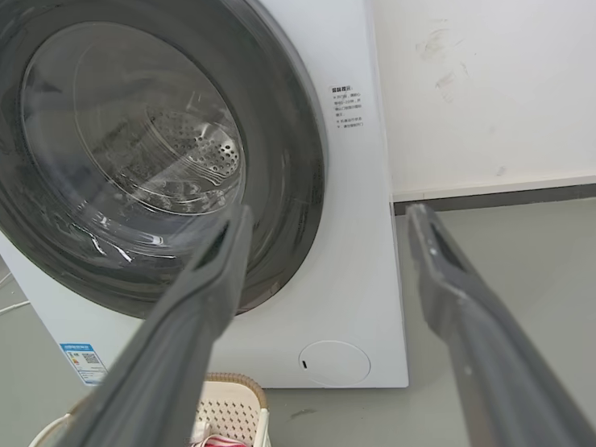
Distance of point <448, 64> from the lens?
35.8 inches

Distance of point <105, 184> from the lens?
23.3 inches

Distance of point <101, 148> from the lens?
21.8 inches

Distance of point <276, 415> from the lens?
27.2 inches

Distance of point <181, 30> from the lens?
14.8 inches

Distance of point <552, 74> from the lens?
34.3 inches

